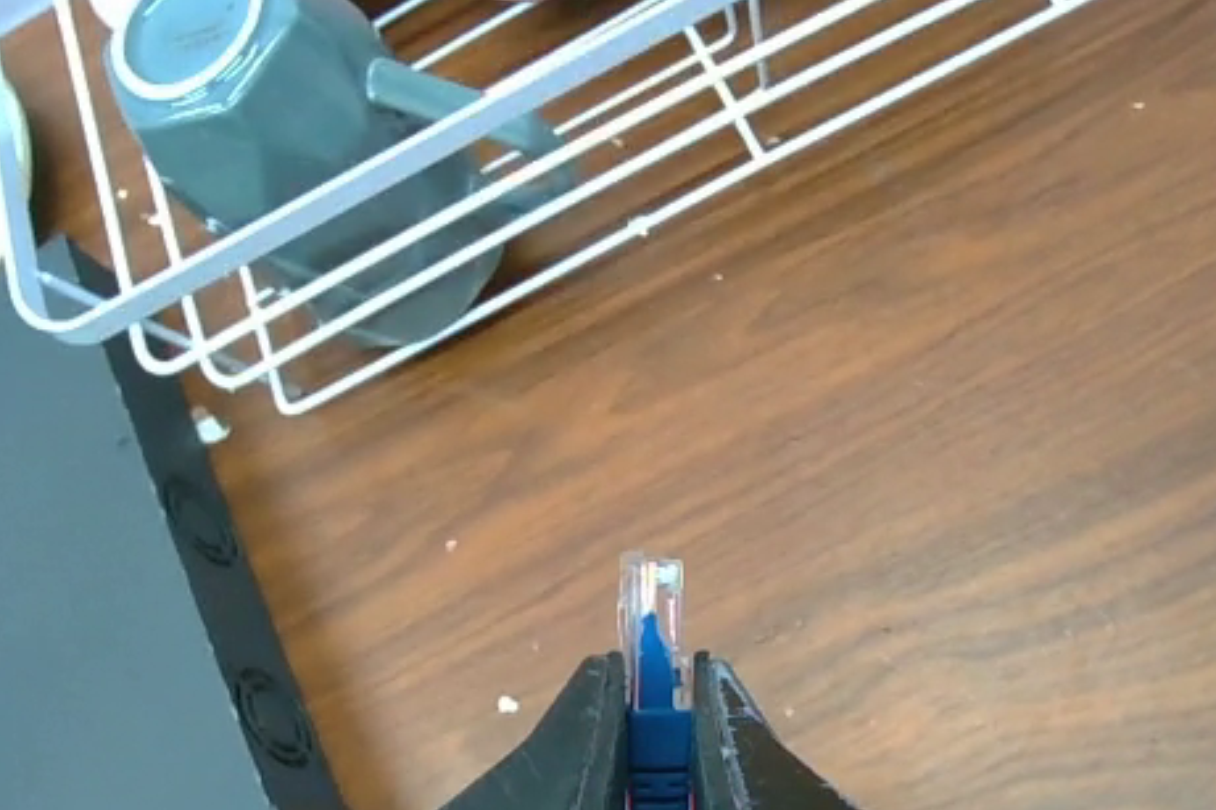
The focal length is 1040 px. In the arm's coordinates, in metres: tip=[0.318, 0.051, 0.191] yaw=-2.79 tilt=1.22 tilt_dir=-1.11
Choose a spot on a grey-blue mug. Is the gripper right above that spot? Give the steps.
Grey-blue mug: at (259, 85)
Where the gripper would land: (660, 682)
Error right in the image ≈ -0.119 m
Error up in the image ≈ 0.169 m
Image right, in the arm's axes = (cos(yaw), sin(yaw)) = (cos(-2.79), sin(-2.79)) = (-0.939, -0.344)
Image up, in the arm's axes = (-sin(yaw), cos(yaw)) = (0.344, -0.939)
Move = error right × image right + error up × image up = -0.119 × (-0.939, -0.344) + 0.169 × (0.344, -0.939) = (0.170, -0.118) m
New position = tip + move = (0.318, 0.051) + (0.170, -0.118) = (0.488, -0.067) m
Distance to move = √(0.170² + (-0.118)²) = 0.207 m
Lined up (within 0.02 m)? 0.207 ≥ 0.02, so no
